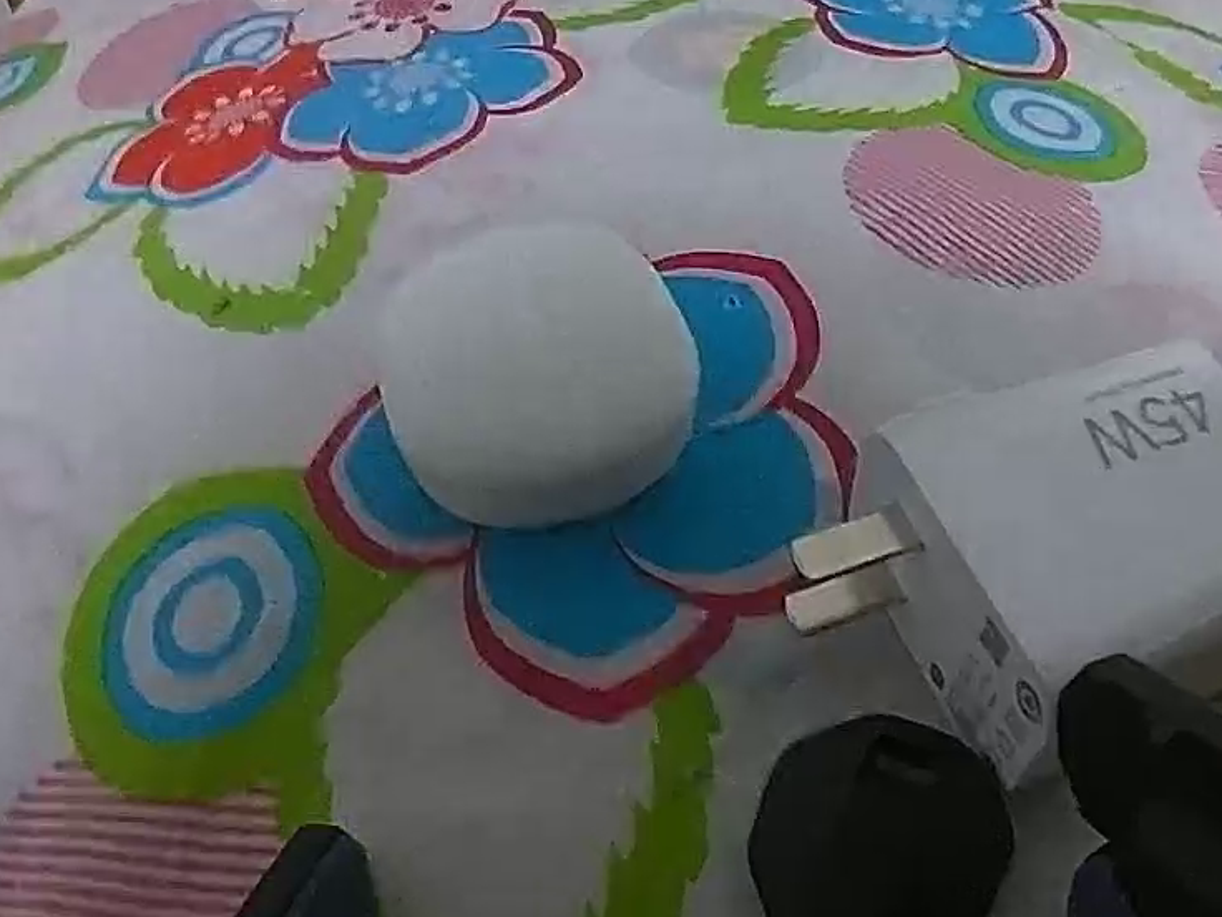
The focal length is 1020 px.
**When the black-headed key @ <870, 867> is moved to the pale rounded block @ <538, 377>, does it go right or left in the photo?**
Left.

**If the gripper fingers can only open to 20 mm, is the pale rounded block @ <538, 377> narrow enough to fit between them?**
No.

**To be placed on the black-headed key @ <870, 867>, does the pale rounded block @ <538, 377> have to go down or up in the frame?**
Down.

